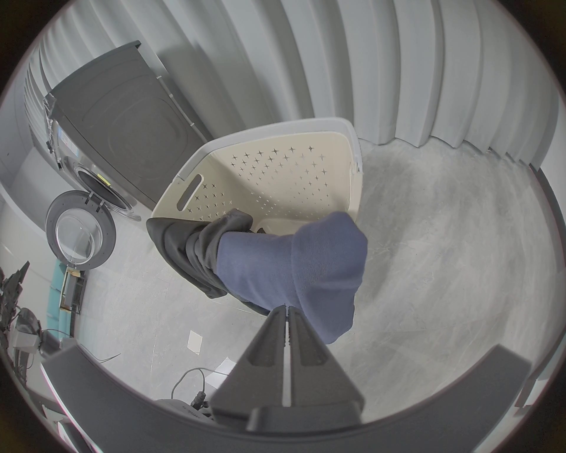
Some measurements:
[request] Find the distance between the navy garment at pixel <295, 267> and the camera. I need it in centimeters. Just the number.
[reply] 11.2
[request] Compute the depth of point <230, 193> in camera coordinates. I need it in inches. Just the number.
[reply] 18.2
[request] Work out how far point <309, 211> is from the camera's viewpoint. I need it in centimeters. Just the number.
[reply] 49.0
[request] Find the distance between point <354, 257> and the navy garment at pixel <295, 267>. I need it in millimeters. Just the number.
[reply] 45
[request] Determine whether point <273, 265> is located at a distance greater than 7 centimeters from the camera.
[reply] yes
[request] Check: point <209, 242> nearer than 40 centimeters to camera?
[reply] yes
